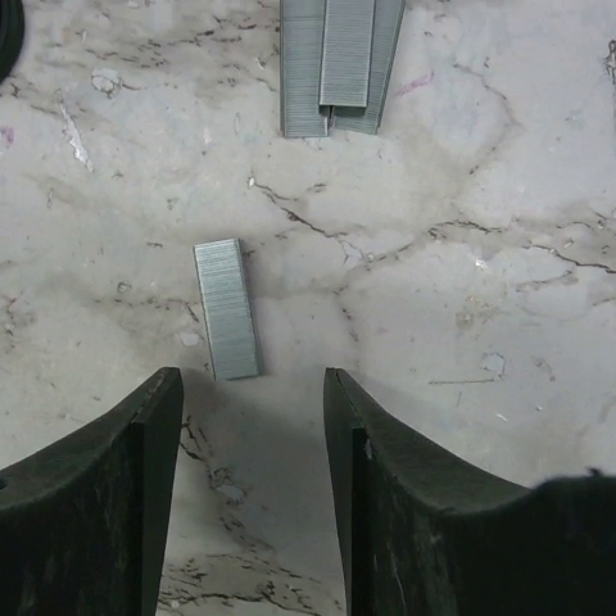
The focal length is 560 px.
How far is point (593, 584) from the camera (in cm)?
3.1
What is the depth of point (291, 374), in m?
0.154
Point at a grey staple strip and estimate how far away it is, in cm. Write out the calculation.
Location: (220, 268)
Edge pixels: (215, 241), (238, 378)
Size in the image = sqrt((238 - 215)^2 + (378 - 241)^2) = 139 px
Real size: about 3.7 cm
Distance from the camera = focal length * real size / size in the image = 560 * 3.7 / 139 = 14.9 cm
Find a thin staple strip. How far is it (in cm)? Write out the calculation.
Location: (352, 82)
Edge pixels: (322, 51), (369, 54)
Size in the image = sqrt((369 - 322)^2 + (54 - 51)^2) = 47 px
Real size: about 1.2 cm
Distance from the camera = focal length * real size / size in the image = 560 * 1.2 / 47 = 14.3 cm
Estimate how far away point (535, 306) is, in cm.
14.7
